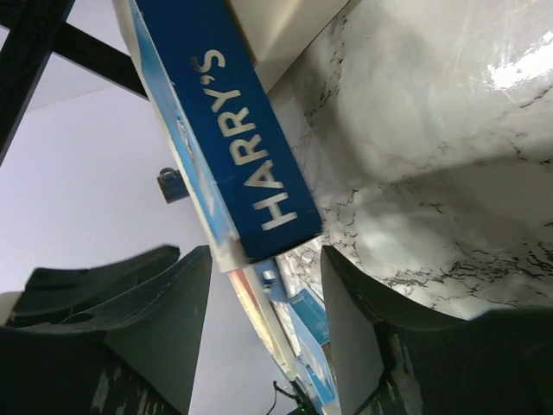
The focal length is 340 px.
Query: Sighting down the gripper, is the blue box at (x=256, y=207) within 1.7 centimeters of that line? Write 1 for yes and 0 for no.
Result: 0
